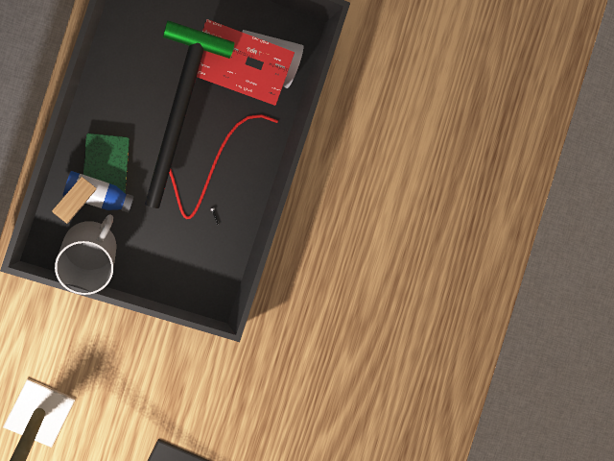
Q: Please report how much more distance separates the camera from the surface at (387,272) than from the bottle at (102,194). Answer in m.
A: 0.20 meters.
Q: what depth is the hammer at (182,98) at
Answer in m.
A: 1.14 meters.
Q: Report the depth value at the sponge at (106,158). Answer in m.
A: 1.22 meters.
